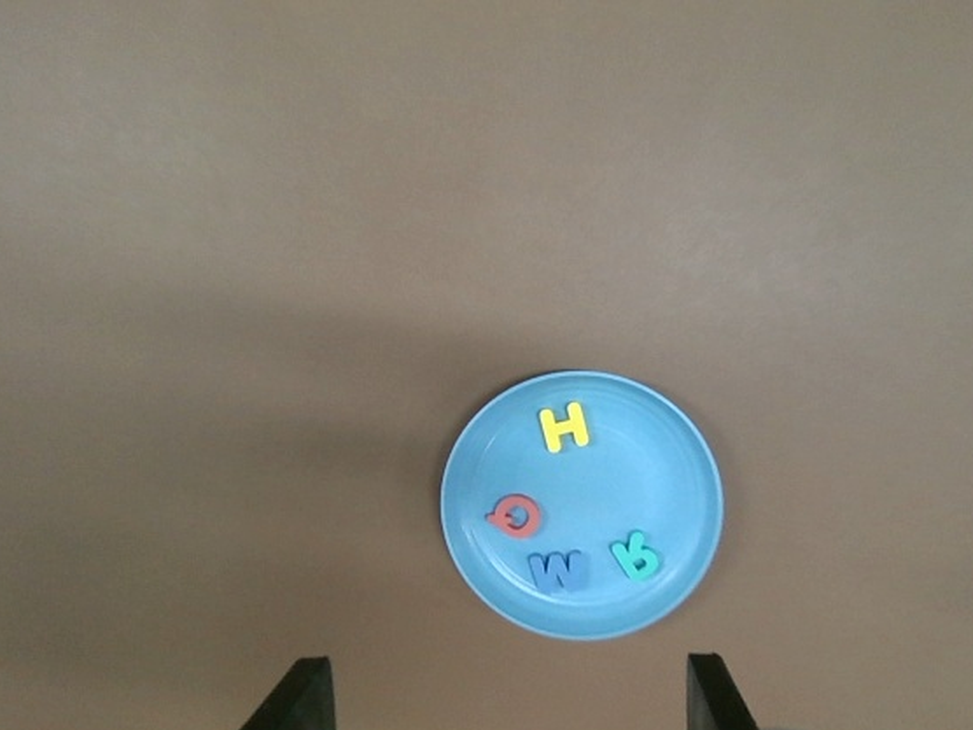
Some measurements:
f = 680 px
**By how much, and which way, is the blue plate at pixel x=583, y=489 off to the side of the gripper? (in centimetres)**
3.4 cm to the right

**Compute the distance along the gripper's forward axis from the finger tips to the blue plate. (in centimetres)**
32.3 cm

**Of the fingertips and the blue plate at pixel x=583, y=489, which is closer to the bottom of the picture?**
the fingertips

